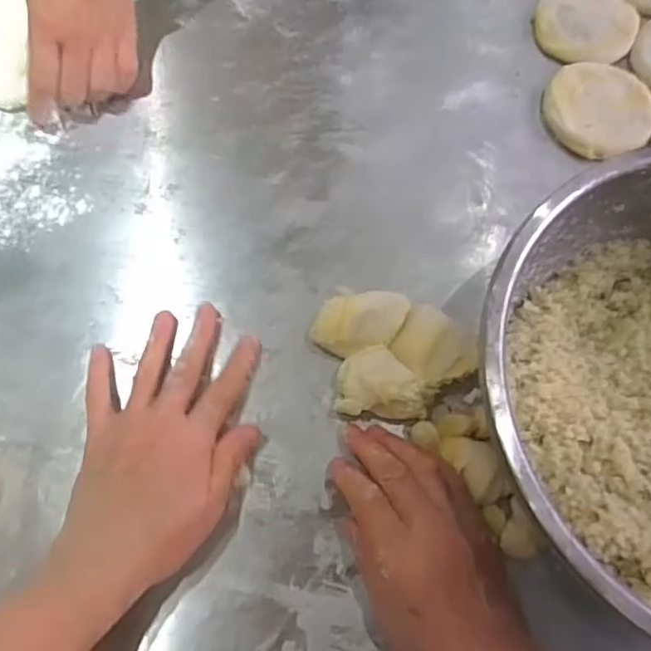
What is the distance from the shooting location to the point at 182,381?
40.9 centimetres

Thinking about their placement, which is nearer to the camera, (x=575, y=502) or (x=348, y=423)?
(x=575, y=502)

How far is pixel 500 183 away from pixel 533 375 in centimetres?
17.5

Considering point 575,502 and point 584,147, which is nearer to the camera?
point 575,502

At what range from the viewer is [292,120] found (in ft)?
1.67

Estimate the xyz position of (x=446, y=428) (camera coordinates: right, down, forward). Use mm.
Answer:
(81, 68, 410)

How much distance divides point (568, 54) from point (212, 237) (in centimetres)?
34.1

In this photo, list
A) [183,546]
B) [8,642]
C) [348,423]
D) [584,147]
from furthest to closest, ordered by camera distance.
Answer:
[584,147] → [348,423] → [183,546] → [8,642]

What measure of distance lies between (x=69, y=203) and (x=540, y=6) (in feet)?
1.45

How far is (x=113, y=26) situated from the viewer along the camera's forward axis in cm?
47.1

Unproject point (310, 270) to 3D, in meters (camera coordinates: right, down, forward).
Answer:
(-0.011, -0.043, 0.467)

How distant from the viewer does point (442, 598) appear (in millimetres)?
339

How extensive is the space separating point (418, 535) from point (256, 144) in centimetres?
33.0

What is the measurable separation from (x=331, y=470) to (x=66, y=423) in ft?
0.61

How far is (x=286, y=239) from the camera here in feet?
1.57

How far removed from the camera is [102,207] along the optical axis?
47.6 cm

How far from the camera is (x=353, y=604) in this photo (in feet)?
1.27

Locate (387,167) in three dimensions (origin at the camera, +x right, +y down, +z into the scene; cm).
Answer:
(5.1, -13.0, 49.3)

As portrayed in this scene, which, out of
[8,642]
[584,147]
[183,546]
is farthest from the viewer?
[584,147]

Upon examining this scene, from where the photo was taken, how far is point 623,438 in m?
0.37

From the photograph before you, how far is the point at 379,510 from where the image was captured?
14.12 inches

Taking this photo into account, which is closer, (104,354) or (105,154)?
(104,354)

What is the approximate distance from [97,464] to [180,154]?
258 millimetres
